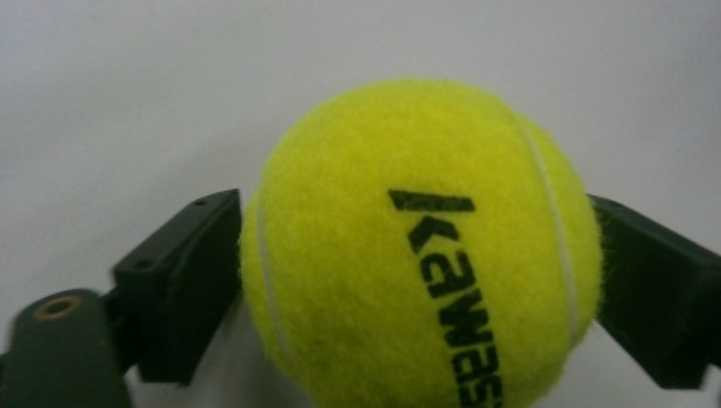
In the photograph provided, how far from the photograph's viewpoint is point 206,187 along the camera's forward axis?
0.106 metres

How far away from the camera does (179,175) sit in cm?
10.6

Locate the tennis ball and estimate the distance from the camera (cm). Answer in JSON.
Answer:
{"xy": [420, 247], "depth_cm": 4.4}

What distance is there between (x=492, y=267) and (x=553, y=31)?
0.502ft

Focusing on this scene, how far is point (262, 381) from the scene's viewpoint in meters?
0.093

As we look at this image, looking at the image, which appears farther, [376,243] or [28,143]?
[28,143]

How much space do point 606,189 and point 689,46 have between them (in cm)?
9.9

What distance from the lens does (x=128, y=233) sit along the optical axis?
3.88 inches

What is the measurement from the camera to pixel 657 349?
69 millimetres

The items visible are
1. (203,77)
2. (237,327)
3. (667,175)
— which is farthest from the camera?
(667,175)

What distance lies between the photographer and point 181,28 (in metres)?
0.122

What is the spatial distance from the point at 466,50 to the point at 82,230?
141 millimetres

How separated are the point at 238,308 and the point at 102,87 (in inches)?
3.15

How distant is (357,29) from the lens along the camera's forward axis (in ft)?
0.447

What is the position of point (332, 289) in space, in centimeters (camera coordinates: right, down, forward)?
(-0.3, 1.0, 4.3)

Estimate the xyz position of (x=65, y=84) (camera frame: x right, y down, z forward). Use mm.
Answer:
(-88, -36, 109)

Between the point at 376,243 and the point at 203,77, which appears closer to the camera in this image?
the point at 376,243

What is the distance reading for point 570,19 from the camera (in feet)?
0.527
